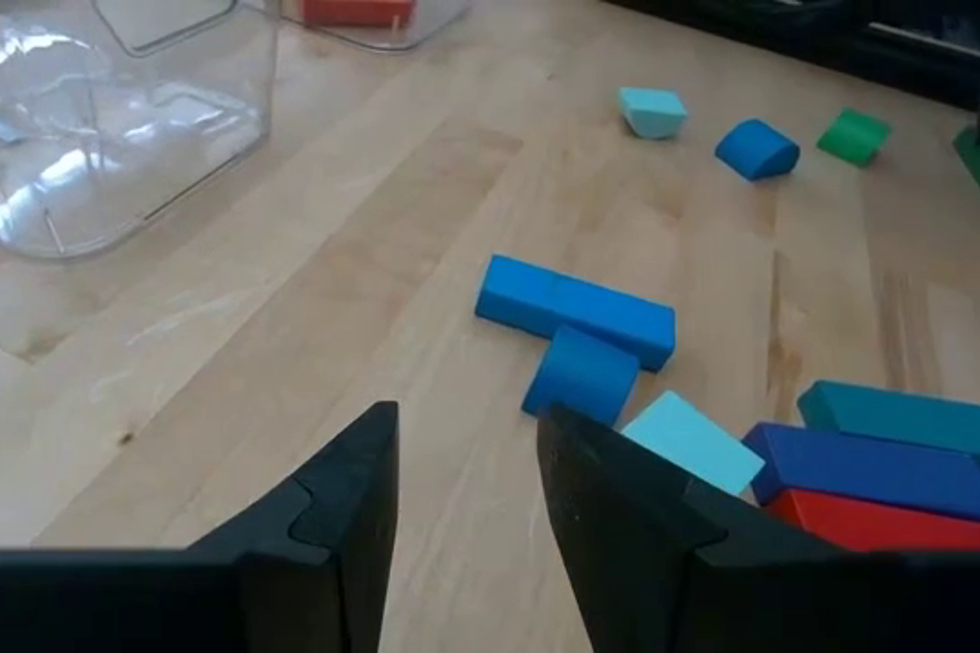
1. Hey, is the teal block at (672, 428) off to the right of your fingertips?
Yes
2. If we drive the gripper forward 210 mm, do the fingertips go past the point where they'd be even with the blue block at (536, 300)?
Yes
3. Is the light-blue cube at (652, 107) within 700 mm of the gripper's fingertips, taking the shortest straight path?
Yes
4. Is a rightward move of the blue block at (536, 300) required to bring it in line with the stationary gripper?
No
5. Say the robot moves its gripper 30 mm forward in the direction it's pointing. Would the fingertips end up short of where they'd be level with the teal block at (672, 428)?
Yes
